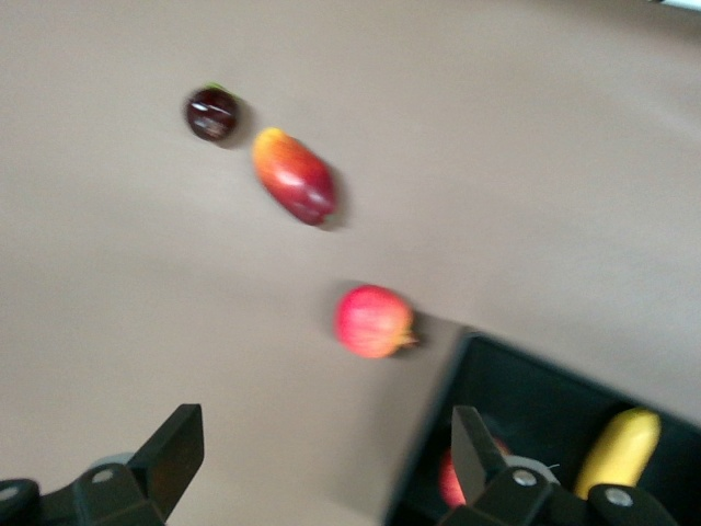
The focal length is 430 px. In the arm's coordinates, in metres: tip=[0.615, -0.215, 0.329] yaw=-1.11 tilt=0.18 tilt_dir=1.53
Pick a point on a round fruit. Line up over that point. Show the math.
Round fruit: pixel (374, 318)
Spot straight below the gripper: (386, 329)
Gap right in the image ≈ -0.013 m
Gap up in the image ≈ 0.011 m
Image right, in the arm's axes = (cos(yaw), sin(yaw)) = (cos(-1.11), sin(-1.11)) = (0.445, -0.896)
Image up, in the arm's axes = (-sin(yaw), cos(yaw)) = (0.896, 0.445)
Move = gap right × image right + gap up × image up = -0.013 × (0.445, -0.896) + 0.011 × (0.896, 0.445) = (0.004, 0.017) m
Goal = tip + move = (0.615, -0.215) + (0.004, 0.017) = (0.619, -0.198) m
Length of the move = √(0.004² + 0.017²) = 0.017 m
Lined up before moving (within 0.02 m)? 0.017 < 0.02, so yes
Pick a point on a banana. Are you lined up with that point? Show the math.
Banana: pixel (621, 452)
Spot straight below the gripper: (386, 329)
Gap right in the image ≈ 0.228 m
Gap up in the image ≈ -0.125 m
Image right, in the arm's axes = (cos(yaw), sin(yaw)) = (cos(-1.11), sin(-1.11)) = (0.445, -0.896)
Image up, in the arm's axes = (-sin(yaw), cos(yaw)) = (0.896, 0.445)
Move = gap right × image right + gap up × image up = 0.228 × (0.445, -0.896) + (-0.125) × (0.896, 0.445) = (-0.011, -0.260) m
Goal = tip + move = (0.615, -0.215) + (-0.011, -0.260) = (0.604, -0.475) m
Length of the move = √((-0.011)² + (-0.260)²) = 0.260 m
Lined up (within 0.02 m)? 0.260 ≥ 0.02, so no
